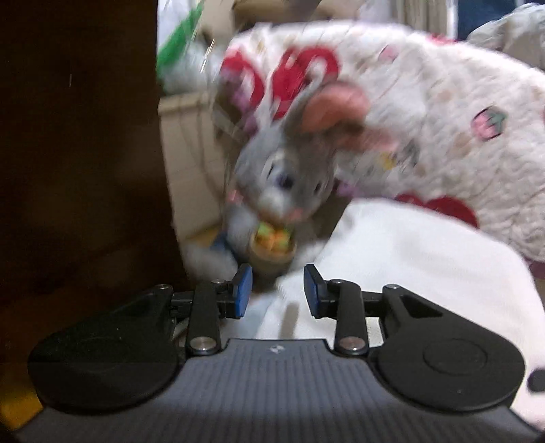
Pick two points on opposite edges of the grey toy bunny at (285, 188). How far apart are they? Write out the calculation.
Actual size ≈ 18.4 cm
Endpoints: (238, 157), (316, 209)
Apparent size = √((316 − 238)² + (209 − 157)²) = 94 px
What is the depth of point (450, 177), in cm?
42.1
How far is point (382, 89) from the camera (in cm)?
48.7
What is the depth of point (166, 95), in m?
0.481
